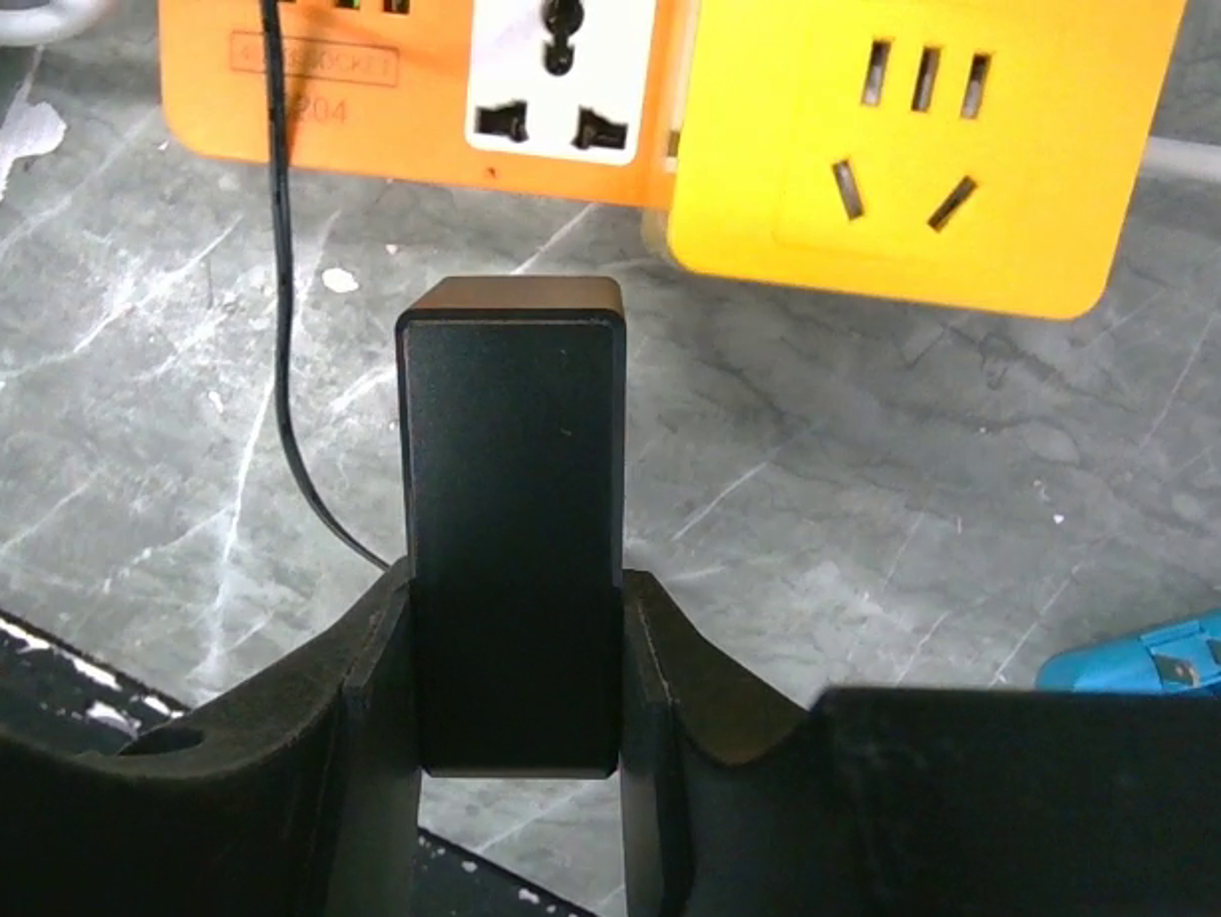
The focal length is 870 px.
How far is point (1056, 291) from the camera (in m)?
0.11
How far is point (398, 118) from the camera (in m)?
0.17
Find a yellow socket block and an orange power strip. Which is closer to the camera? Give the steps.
Yellow socket block: at (911, 138), depth ≈ 10.9 cm
Orange power strip: at (430, 94), depth ≈ 16.7 cm
Compare the depths: 10.9 < 16.7
Closer to the camera: yellow socket block
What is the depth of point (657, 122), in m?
0.16
